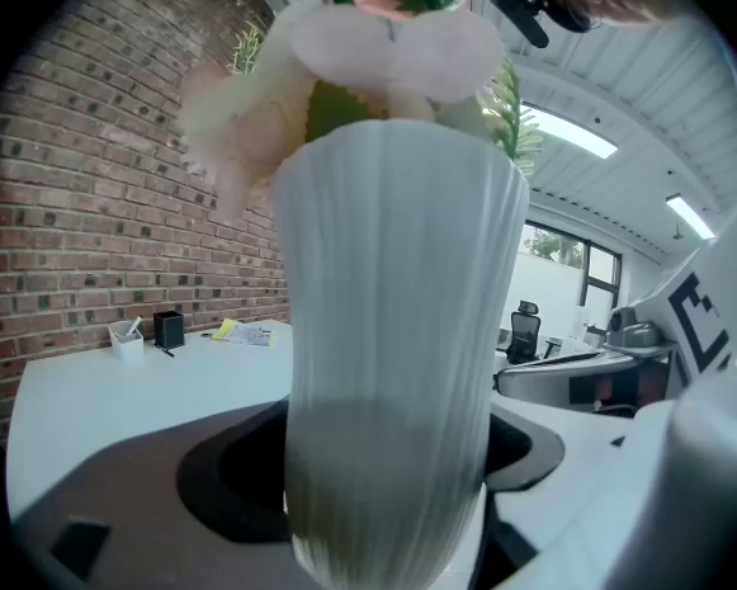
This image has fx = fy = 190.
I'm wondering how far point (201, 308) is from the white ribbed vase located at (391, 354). Around 1.030 m
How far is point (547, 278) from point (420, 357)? Around 3.802 m
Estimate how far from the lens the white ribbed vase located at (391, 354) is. Around 0.061 m
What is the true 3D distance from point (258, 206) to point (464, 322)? Around 1.197 m
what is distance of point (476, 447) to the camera Around 0.060 m
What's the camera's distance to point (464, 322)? Around 0.061 m
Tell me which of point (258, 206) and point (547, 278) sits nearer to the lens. Point (258, 206)
